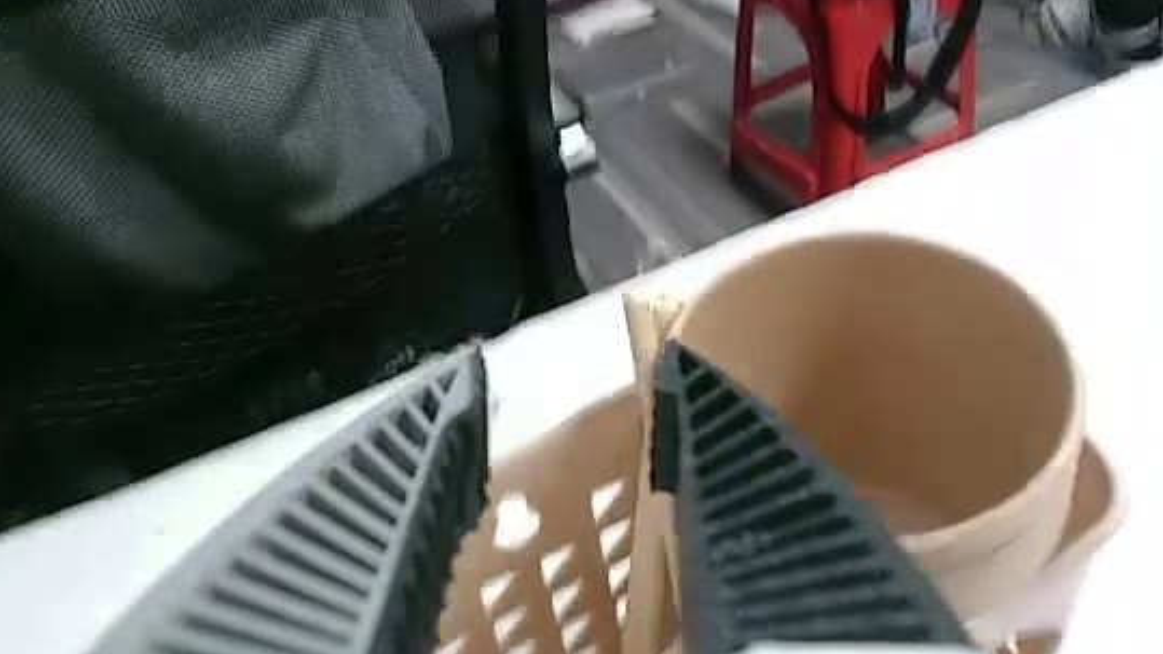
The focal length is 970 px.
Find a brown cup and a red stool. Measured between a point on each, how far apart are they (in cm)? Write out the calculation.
Brown cup: pixel (920, 368), depth ≈ 21.0 cm
Red stool: pixel (849, 65), depth ≈ 141.8 cm
Difference in the image plane ≈ 42.1 cm
Depth difference = 141.8 − 21.0 = 120.8 cm
Distance = √(difference in the image plane² + depth difference²) = √(42.1² + 120.8²) = 127.9 cm
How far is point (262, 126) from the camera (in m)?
0.664
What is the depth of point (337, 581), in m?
0.089
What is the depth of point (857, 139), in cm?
146.2
